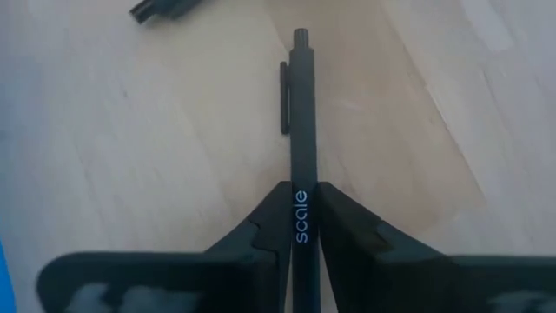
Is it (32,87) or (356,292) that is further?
(32,87)

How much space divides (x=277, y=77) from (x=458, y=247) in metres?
0.09

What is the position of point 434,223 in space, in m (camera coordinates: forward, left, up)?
(0.095, -0.054, -0.023)

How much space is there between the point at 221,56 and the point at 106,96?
0.137ft

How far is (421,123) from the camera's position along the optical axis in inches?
3.90

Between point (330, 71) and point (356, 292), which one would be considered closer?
point (356, 292)

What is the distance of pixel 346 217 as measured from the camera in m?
0.08

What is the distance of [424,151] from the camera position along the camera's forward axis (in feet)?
0.32

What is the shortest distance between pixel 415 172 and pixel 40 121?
12.9cm

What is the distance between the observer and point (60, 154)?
0.303 ft

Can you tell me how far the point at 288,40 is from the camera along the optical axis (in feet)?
0.33

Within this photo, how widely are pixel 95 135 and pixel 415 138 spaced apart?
0.362 feet

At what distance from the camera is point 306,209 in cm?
8.9

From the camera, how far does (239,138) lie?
3.75 inches

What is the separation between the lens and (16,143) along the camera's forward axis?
0.303ft

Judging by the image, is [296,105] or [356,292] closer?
[356,292]

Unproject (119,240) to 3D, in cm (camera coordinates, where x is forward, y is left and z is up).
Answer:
(9.0, 5.1, -2.7)
